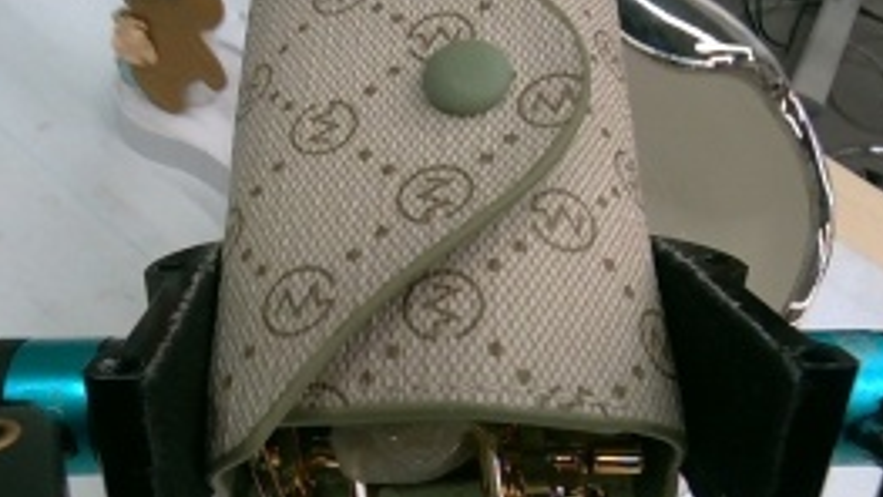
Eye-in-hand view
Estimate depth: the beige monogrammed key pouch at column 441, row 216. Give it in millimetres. 89 millimetres
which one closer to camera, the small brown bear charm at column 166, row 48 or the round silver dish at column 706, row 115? the round silver dish
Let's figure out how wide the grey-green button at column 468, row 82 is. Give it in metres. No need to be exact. 0.01 metres
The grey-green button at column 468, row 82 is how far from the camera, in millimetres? 93 millimetres
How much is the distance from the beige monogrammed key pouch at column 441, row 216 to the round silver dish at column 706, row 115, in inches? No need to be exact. 4 inches
